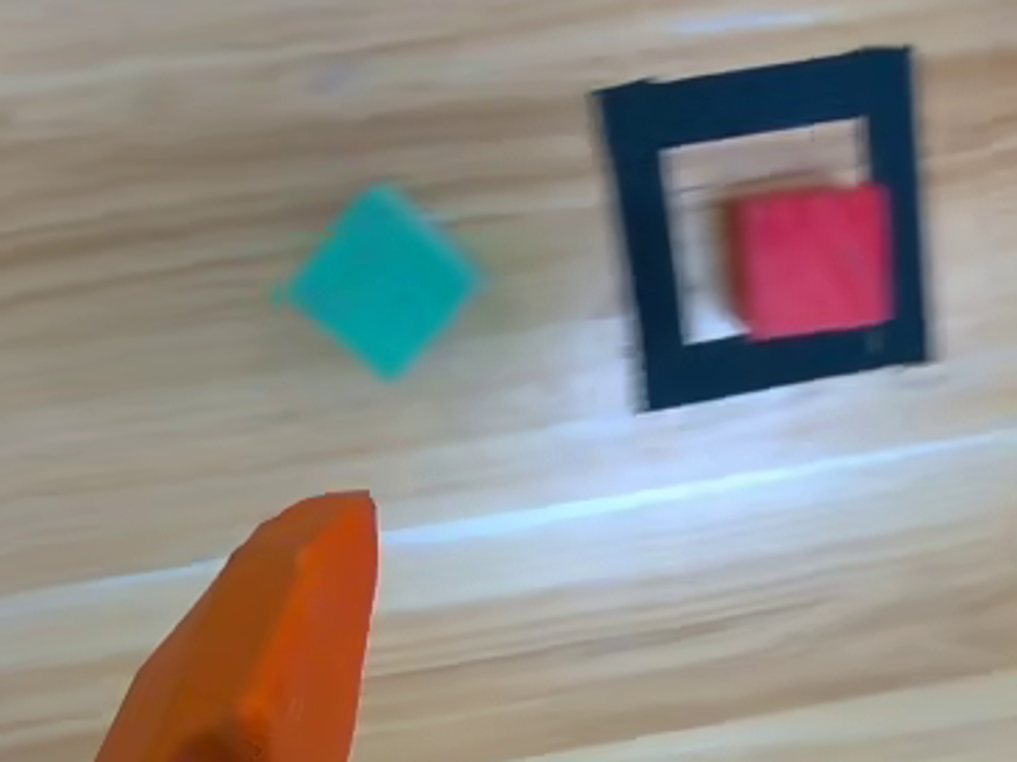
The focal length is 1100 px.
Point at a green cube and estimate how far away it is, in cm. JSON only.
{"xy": [387, 285], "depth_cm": 30.6}
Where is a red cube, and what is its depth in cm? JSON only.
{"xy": [807, 246], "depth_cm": 31.6}
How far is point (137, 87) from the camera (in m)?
0.324
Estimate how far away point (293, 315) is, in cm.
34.5
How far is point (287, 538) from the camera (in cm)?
13.2
